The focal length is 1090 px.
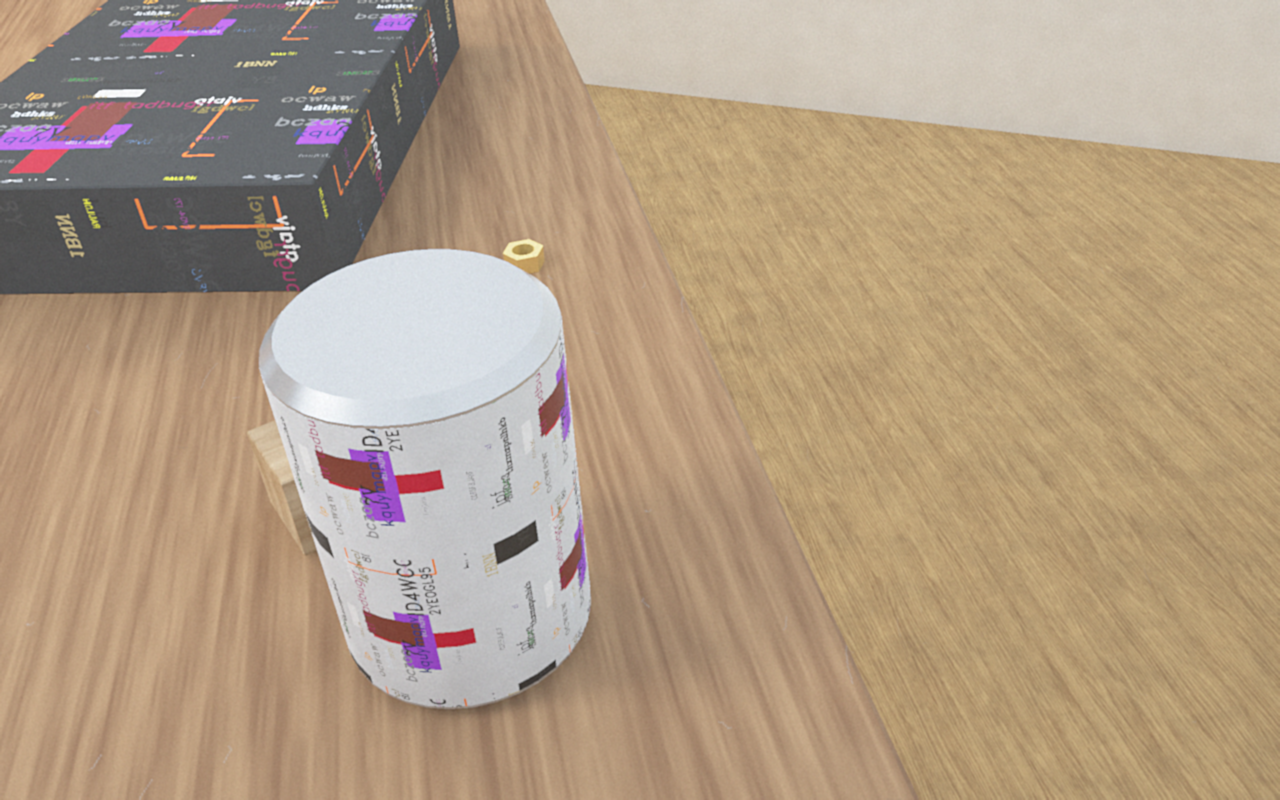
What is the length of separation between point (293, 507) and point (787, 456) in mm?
1468

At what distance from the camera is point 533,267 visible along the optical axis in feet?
1.614

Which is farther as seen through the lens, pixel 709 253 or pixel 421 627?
pixel 709 253

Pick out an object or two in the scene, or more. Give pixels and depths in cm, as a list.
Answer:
- nut [525,255]: 49.0 cm

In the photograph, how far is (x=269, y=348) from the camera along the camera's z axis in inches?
10.29

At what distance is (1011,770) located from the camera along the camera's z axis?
4.285 feet

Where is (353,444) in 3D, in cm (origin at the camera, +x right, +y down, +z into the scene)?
(-6.4, 1.0, 24.6)

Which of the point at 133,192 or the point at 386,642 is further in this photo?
the point at 133,192

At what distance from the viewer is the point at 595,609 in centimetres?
33.6

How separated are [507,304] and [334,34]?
39.6 cm

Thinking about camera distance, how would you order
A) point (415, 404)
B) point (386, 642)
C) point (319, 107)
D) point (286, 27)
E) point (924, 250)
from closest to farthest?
point (415, 404), point (386, 642), point (319, 107), point (286, 27), point (924, 250)

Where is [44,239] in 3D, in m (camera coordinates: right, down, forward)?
(-0.261, -0.070, 0.479)

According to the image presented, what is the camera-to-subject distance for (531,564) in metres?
0.284

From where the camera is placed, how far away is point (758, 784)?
0.938 feet

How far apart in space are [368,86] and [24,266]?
6.97 inches

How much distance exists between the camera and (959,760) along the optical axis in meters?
1.320

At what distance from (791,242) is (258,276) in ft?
6.260

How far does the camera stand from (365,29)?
60.2 centimetres
